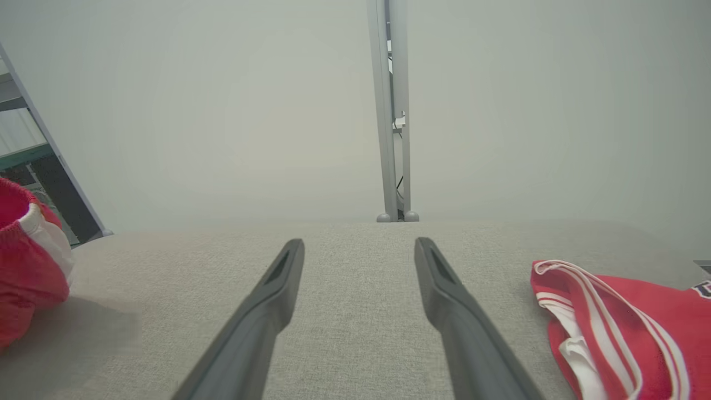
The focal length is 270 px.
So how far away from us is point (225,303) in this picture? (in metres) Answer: The depth is 0.316 m.
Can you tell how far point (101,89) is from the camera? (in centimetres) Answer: Its depth is about 70.8 cm.
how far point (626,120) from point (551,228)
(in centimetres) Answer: ~41.2 cm
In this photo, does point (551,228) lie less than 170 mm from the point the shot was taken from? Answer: no
